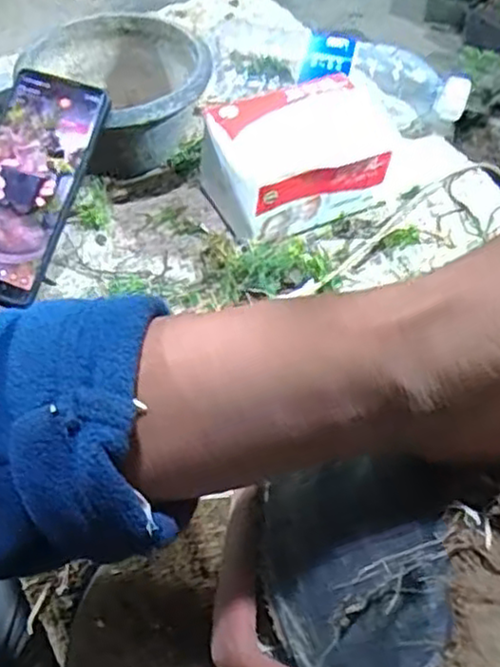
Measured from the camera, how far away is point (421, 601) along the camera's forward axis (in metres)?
0.223

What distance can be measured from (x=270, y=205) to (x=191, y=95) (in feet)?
0.361

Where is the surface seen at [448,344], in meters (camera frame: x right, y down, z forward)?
(0.051, 0.004, 0.192)

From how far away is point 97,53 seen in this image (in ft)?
2.066

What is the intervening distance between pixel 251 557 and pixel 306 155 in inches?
12.46

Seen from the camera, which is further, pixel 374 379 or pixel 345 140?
pixel 345 140

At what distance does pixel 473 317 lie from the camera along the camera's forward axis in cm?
18.7

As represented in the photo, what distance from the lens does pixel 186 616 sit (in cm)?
35.0

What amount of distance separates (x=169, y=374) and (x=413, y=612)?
0.366 ft

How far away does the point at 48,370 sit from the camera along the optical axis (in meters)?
0.225

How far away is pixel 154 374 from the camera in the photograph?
0.744ft

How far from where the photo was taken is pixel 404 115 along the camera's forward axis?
0.661 meters

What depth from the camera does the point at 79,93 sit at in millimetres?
523

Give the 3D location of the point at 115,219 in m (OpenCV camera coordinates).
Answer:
(-0.108, -0.088, 0.562)

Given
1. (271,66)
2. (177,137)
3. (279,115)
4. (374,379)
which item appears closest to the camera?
(374,379)

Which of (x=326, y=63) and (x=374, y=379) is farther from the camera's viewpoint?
(x=326, y=63)

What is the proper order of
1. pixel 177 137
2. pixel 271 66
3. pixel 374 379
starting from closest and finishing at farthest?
pixel 374 379 < pixel 177 137 < pixel 271 66

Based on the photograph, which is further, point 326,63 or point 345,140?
point 326,63

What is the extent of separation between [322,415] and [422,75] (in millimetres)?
518

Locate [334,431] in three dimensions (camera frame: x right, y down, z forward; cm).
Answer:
(2.6, 3.1, 21.7)

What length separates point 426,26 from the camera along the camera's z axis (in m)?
1.951

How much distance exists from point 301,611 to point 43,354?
0.476 ft

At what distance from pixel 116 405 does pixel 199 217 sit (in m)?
0.384
